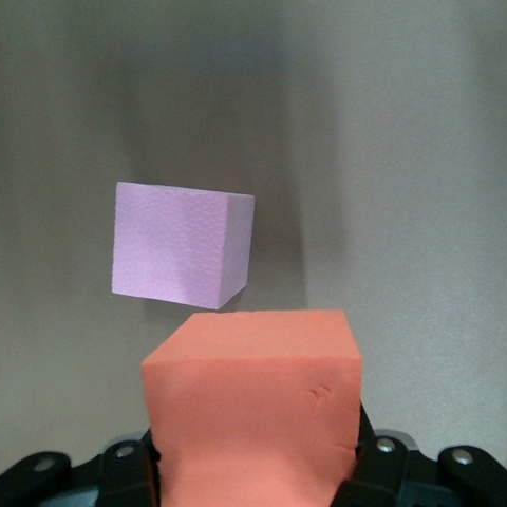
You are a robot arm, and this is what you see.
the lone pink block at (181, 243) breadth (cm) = 7.9
